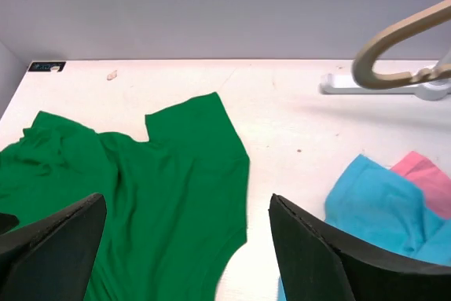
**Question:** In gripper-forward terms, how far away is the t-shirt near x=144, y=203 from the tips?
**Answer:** 224 mm.

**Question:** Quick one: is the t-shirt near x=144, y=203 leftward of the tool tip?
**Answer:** Yes.

